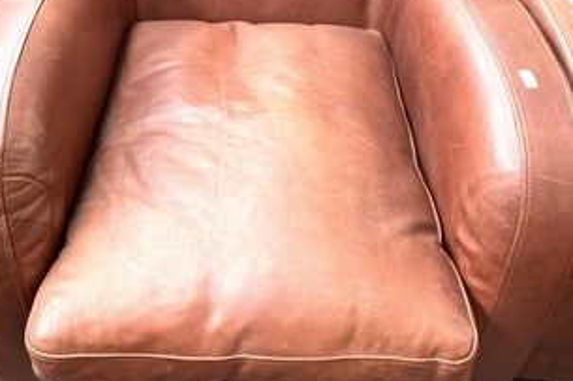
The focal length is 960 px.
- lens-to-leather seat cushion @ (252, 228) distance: 136cm.
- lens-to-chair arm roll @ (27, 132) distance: 130cm.
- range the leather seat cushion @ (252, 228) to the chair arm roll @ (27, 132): 34cm.
